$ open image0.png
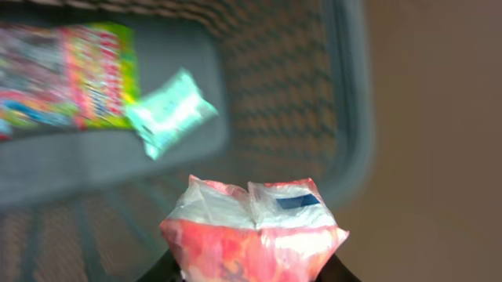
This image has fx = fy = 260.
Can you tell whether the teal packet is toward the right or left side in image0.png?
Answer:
Left.
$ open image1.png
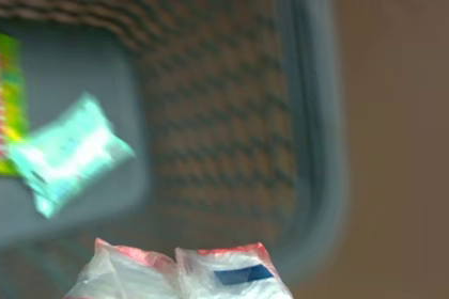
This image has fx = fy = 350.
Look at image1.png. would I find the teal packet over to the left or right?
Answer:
Left.
